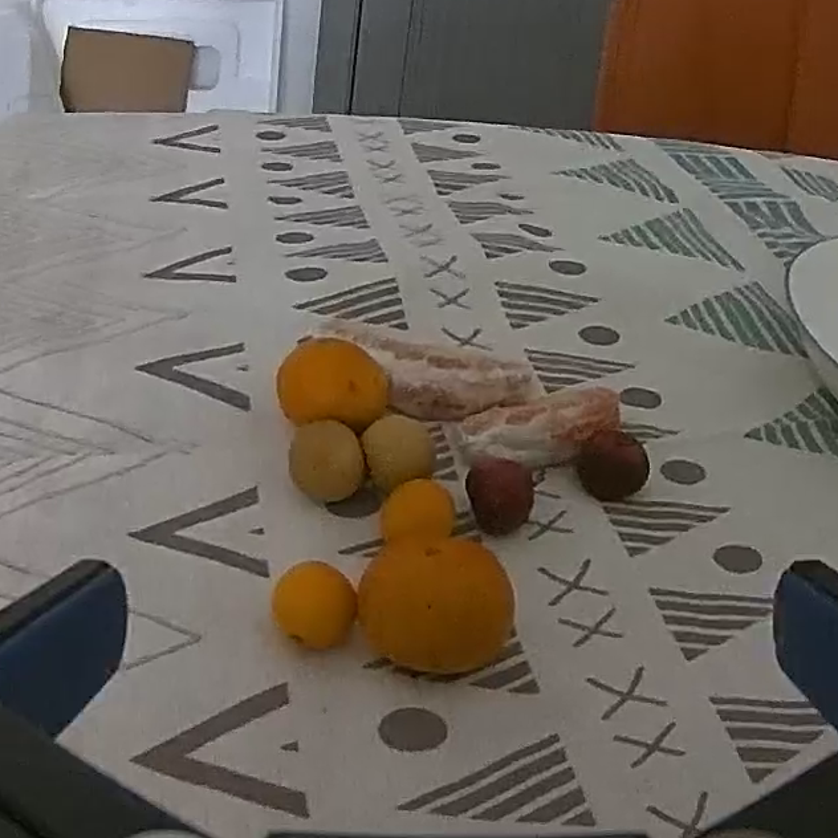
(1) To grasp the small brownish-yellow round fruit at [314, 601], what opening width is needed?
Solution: 2 cm
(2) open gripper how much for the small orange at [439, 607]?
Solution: 4 cm
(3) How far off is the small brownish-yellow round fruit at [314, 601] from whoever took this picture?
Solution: 26 cm
